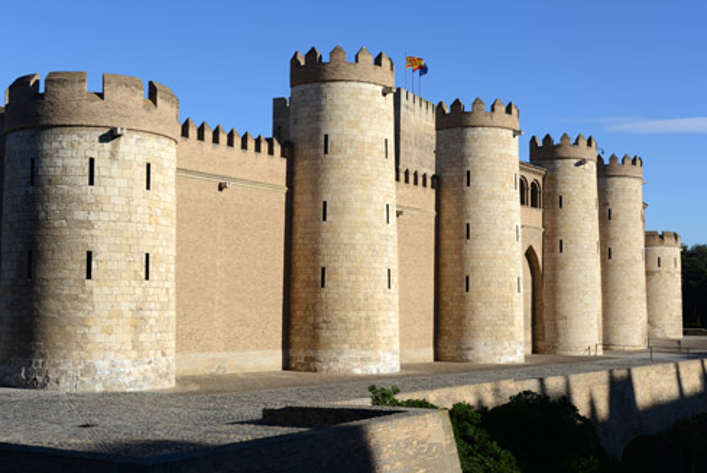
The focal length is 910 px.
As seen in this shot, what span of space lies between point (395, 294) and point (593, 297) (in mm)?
14830

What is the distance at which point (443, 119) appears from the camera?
3388cm

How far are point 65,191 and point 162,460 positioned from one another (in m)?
12.7

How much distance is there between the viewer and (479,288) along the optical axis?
33.0 meters

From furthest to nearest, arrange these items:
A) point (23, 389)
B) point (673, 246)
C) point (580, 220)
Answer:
1. point (673, 246)
2. point (580, 220)
3. point (23, 389)

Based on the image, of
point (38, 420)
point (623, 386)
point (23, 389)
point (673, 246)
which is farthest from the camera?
point (673, 246)

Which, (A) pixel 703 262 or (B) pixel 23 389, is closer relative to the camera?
(B) pixel 23 389

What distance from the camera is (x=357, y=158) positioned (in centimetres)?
2757

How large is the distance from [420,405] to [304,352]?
1224 cm

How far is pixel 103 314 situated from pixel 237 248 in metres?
6.34

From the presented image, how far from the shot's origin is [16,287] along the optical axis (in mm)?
20755

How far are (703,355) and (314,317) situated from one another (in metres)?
20.2

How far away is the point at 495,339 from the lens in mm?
32600

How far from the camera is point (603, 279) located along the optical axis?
44.7 meters

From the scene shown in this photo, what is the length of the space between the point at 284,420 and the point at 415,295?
18.1 metres

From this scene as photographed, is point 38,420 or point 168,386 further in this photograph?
point 168,386

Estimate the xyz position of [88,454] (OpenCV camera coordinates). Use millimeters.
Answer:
(-2760, 2279, 9574)

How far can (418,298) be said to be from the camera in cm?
3255

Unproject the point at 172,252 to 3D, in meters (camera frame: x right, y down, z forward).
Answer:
(-4.35, 0.38, 21.99)

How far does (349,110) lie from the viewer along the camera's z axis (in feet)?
90.9

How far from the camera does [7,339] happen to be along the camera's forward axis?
20.8 m

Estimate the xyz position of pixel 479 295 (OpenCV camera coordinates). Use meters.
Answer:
(4.59, 2.16, 32.95)
